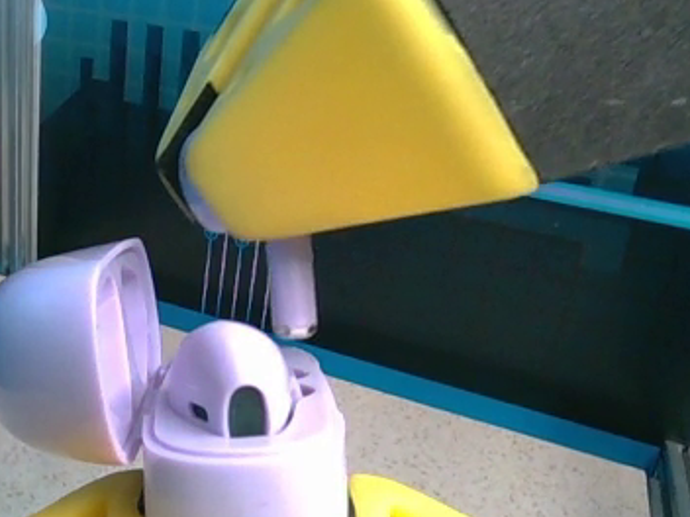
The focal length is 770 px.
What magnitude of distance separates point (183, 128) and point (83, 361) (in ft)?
0.173

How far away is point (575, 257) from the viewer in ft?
2.362

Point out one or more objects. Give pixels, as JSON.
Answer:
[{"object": "lilac earbud", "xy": [295, 290]}]

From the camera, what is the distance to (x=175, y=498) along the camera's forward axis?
67mm

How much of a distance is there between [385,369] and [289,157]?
0.719m

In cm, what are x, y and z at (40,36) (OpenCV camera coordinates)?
(-33.9, -24.9, 80.9)

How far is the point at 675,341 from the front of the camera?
28.17 inches

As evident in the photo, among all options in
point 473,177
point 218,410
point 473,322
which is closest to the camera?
point 218,410

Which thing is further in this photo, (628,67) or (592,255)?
(592,255)

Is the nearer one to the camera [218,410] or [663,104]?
[218,410]

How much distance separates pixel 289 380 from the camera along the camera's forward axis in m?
0.075

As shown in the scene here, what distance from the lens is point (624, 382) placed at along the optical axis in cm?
74.0

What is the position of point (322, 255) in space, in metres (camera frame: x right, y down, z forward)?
(-0.025, -0.003, 0.793)

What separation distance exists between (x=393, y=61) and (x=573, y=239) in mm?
662

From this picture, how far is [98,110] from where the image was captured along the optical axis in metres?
0.818

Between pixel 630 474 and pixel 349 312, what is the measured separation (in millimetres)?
293

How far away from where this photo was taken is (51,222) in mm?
880

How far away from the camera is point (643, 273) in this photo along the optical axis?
2.319 ft
